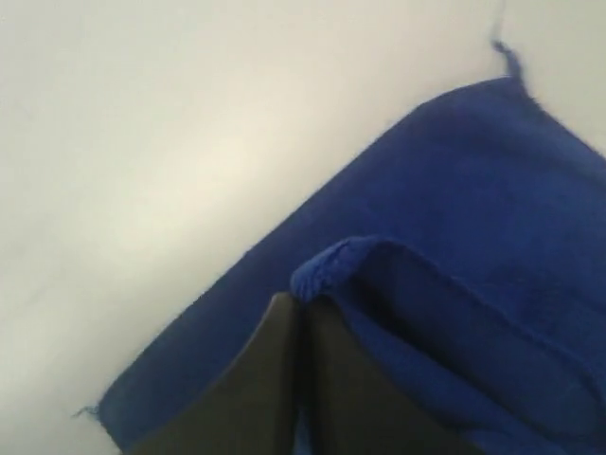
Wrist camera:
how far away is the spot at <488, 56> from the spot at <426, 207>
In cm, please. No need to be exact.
9 cm

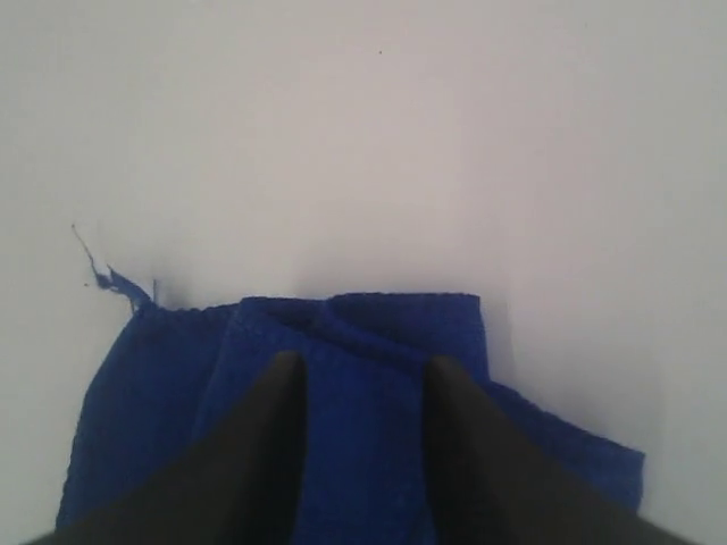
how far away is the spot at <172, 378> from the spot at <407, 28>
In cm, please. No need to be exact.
14 cm

